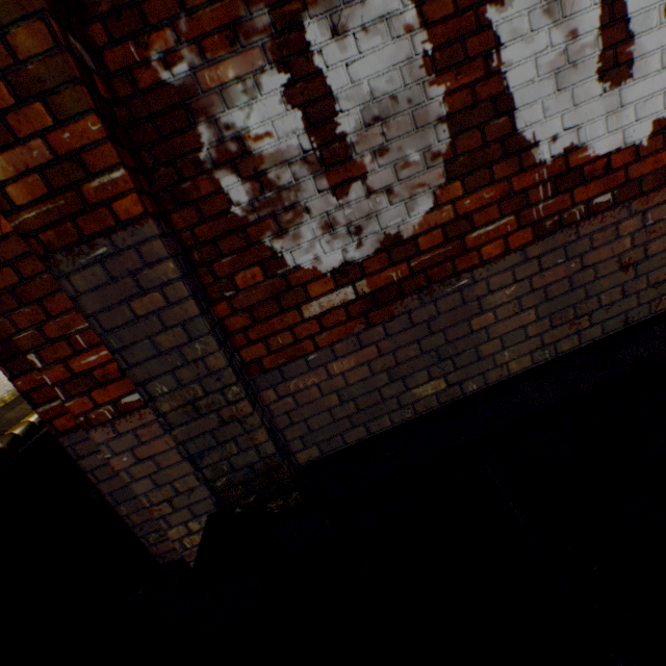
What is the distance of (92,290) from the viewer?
1420 mm

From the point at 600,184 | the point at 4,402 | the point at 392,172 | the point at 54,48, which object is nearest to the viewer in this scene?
the point at 54,48

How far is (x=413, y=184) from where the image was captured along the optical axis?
1652 mm

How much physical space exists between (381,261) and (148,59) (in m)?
1.32

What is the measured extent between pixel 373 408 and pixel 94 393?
148cm

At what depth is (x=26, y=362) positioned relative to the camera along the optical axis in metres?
1.72

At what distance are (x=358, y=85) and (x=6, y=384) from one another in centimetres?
1468

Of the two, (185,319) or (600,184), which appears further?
(600,184)

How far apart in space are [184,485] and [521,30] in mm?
2826

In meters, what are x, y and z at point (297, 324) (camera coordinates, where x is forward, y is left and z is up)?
(1.79, 0.19, 0.05)

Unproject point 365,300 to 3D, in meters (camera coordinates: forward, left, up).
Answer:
(1.80, -0.18, 0.18)

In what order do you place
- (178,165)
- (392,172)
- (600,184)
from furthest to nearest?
(600,184) > (392,172) > (178,165)

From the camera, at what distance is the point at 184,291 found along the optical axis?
1.47 meters

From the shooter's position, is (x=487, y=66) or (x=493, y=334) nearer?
(x=487, y=66)

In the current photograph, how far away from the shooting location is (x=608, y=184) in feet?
5.83

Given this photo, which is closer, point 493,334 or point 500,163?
point 500,163

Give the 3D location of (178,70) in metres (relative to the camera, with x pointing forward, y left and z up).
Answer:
(1.40, 0.65, 1.10)

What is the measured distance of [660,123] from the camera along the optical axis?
1.72m

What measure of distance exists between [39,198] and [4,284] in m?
0.47

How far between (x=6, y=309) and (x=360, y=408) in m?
1.79

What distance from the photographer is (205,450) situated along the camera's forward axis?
1.73 metres

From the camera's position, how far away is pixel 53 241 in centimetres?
134

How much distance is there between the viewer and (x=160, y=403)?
1620 millimetres
